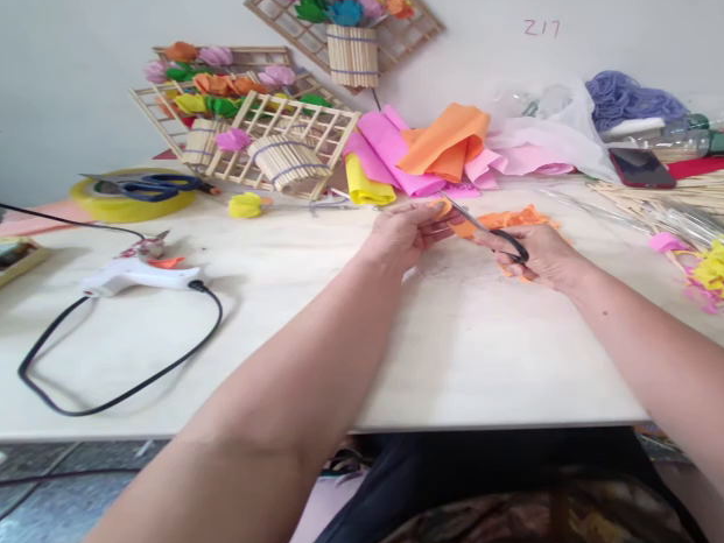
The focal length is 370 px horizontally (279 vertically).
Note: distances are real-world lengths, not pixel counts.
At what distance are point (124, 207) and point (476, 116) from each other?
553mm

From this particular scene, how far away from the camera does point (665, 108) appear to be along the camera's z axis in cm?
47.3

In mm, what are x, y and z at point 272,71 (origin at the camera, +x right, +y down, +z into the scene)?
(-146, -437, 616)

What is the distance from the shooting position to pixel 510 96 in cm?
58.1

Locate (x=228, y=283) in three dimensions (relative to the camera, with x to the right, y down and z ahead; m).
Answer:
(-0.132, 0.014, 0.446)

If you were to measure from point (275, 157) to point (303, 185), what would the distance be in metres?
0.061

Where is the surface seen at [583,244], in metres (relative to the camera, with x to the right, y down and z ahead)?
(0.265, -0.040, 0.392)

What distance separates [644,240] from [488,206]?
0.214 m

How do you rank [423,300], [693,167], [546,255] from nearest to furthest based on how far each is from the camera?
1. [546,255]
2. [423,300]
3. [693,167]

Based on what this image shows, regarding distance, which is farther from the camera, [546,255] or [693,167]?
[693,167]

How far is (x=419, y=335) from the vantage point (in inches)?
13.29

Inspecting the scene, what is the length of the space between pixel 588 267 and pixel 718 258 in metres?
0.153

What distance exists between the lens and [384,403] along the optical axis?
297 mm

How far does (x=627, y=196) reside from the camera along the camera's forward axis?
44.0 cm

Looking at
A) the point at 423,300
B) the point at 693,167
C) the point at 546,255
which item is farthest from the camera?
the point at 693,167

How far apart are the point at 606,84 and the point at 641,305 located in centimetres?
55.9

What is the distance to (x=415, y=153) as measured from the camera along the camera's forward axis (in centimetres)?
51.9

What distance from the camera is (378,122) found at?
0.626 meters

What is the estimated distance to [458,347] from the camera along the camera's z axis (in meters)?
0.318

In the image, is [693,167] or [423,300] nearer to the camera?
[423,300]

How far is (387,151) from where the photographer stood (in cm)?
59.1

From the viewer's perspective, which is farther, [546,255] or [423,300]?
[423,300]

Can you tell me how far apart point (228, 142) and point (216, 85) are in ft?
0.482
